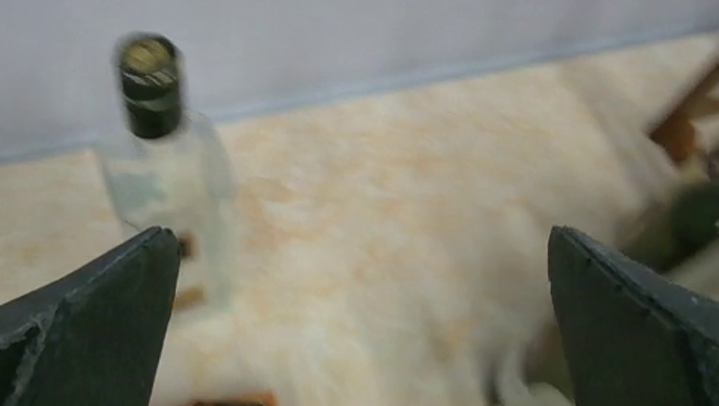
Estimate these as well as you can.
Pick the farther one: the spot at pixel (x=654, y=391) or the spot at pixel (x=573, y=266).
a: the spot at pixel (x=573, y=266)
b: the spot at pixel (x=654, y=391)

a

Which is the more distant of the spot at pixel (x=285, y=203) and the spot at pixel (x=0, y=3)?
a: the spot at pixel (x=0, y=3)
b: the spot at pixel (x=285, y=203)

b

I'd like the distance from the camera to the spot at pixel (x=42, y=11).
a: 18 inches
b: 26 inches

a

How far does the spot at pixel (x=94, y=152) lie from the point of view of this shot?
a: 104 inches
b: 22 inches
c: 10 inches
d: 48 inches

b

Determine the distance from the spot at pixel (x=450, y=287) to the spot at pixel (x=285, y=203).
a: 10 inches
b: 6 inches
c: 15 inches
d: 22 inches

b

Estimate depth: the spot at pixel (x=450, y=287).
a: 22 inches
b: 12 inches

a

Taking depth into account, what's the distance between the spot at pixel (x=573, y=266) and the spot at pixel (x=42, y=11)?
a: 9 inches
b: 34 inches
c: 18 inches
d: 66 inches

c

